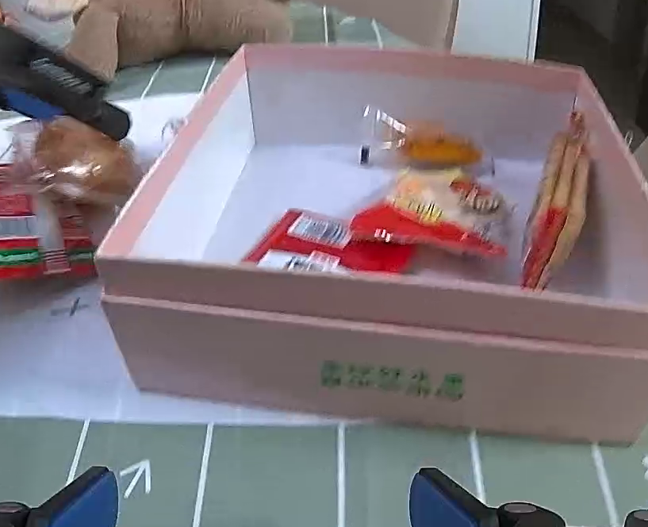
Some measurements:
1. depth check: pixel (148, 302) vs pixel (570, 272), which is farther
Pixel (570, 272)
2. Do you see a green grid tablecloth anywhere? Answer yes or no.
Yes
3. Locate a red-green-white snack pack with one point. Write None for anything that's not in the picture.
(19, 234)
